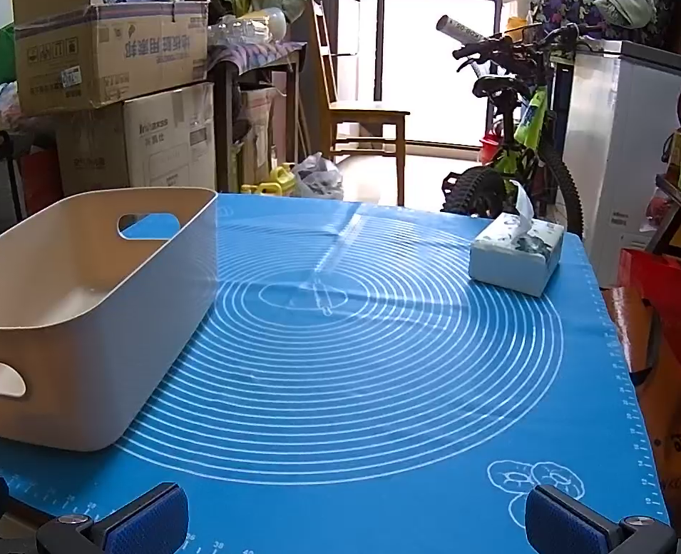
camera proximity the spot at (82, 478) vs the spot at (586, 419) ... The spot at (82, 478).
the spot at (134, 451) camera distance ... 354mm.
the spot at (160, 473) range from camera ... 336mm.
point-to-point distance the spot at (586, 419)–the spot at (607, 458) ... 46mm.
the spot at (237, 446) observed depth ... 364mm.
